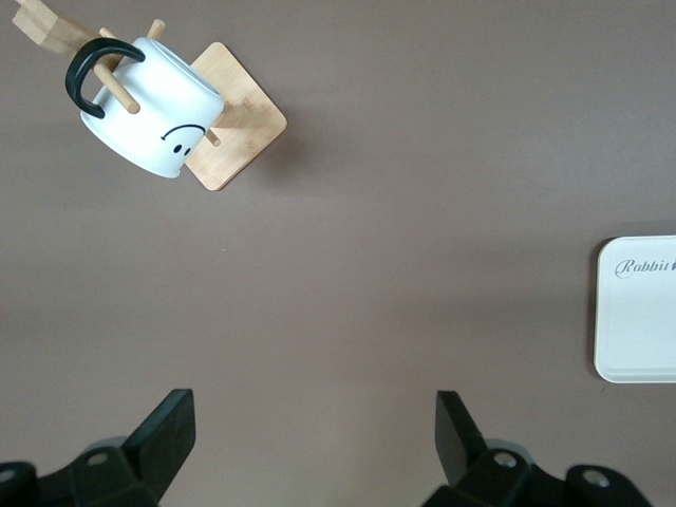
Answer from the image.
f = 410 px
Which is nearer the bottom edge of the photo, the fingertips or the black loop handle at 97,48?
the fingertips
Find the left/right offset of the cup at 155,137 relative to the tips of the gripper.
left 14.8 centimetres
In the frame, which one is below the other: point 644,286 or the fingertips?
the fingertips
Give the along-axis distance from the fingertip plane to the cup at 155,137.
19.6 centimetres
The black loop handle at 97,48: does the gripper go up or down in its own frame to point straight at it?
up
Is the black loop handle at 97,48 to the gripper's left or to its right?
left
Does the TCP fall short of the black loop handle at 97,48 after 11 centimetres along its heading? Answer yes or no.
yes
